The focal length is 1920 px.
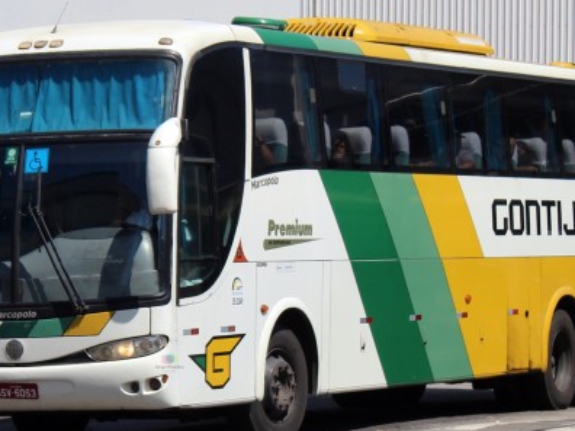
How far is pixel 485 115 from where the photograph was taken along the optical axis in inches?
735

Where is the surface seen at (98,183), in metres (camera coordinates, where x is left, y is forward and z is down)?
(1.39, 14.10, -0.23)

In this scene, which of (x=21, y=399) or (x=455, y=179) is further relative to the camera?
(x=455, y=179)

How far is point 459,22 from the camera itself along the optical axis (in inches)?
1494

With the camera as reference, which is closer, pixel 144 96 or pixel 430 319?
pixel 144 96

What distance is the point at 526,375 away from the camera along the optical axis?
19685mm

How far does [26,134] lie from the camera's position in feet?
47.3

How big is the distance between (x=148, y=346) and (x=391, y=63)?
4.55m

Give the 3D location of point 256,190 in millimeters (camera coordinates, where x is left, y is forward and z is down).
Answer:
(244, 14982, -193)

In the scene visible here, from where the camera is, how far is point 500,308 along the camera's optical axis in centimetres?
1876

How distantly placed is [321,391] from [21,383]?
114 inches

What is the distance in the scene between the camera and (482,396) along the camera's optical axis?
22.5 meters

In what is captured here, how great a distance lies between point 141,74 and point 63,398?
8.13ft

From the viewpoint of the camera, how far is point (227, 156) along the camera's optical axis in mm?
14689

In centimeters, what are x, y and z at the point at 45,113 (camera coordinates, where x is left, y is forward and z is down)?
(183, 1450, -77)

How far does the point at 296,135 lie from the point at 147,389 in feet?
9.24

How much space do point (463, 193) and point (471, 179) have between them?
0.22 meters

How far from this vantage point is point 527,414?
19.2m

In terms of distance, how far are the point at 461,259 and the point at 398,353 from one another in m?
1.52

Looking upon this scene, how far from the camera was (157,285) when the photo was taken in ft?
45.6

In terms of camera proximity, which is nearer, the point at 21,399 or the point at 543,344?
the point at 21,399
